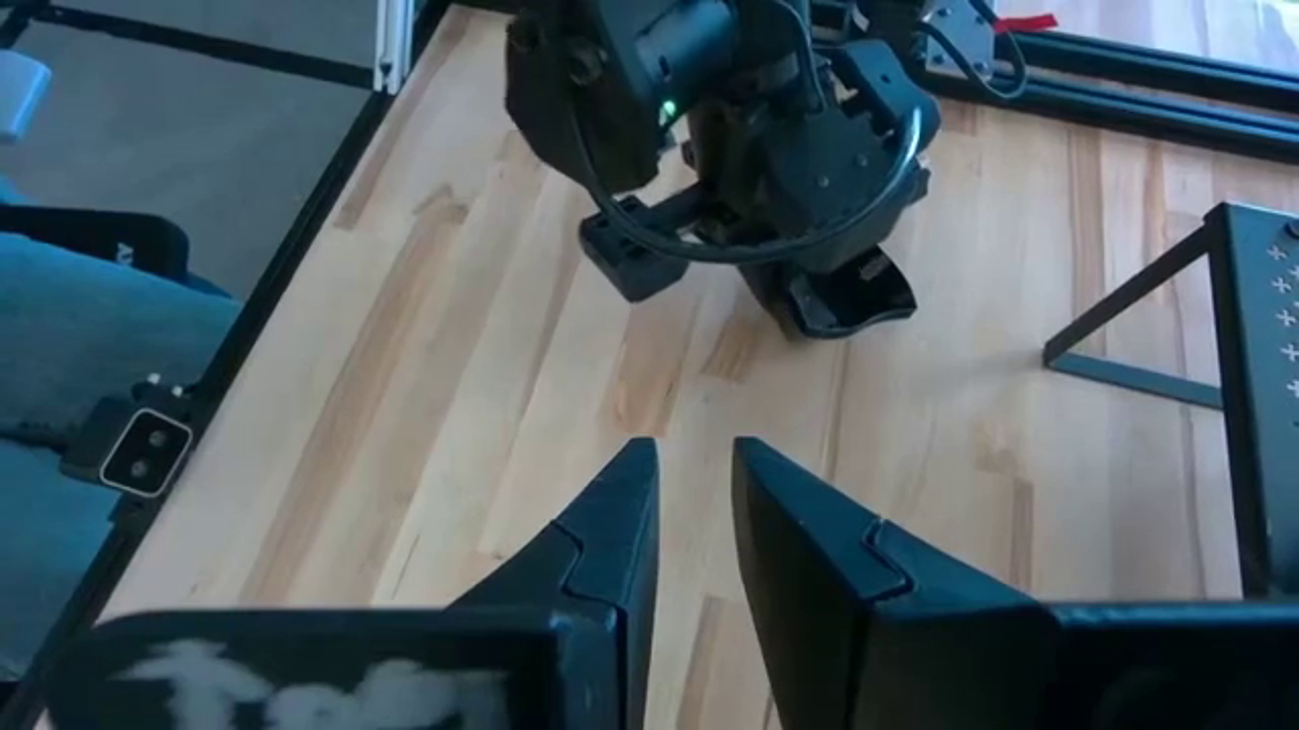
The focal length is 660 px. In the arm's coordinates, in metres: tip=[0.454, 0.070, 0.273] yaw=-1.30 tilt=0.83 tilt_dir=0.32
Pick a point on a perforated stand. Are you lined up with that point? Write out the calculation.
Perforated stand: pixel (1247, 236)
Where the gripper would land if lowered straight down: (689, 631)
Offset right in the image ≈ 0.242 m
Offset up in the image ≈ 0.146 m
Image right, in the arm's axes = (cos(yaw), sin(yaw)) = (cos(-1.30), sin(-1.30)) = (0.267, -0.964)
Image up, in the arm's axes = (-sin(yaw), cos(yaw)) = (0.964, 0.267)
Move = offset right × image right + offset up × image up = 0.242 × (0.267, -0.964) + 0.146 × (0.964, 0.267) = (0.205, -0.194) m
Goal = tip + move = (0.454, 0.070) + (0.205, -0.194) = (0.659, -0.124) m
Distance to move = √(0.205² + (-0.194)²) = 0.282 m
Lined up (within 0.02 m)? 0.282 ≥ 0.02, so no
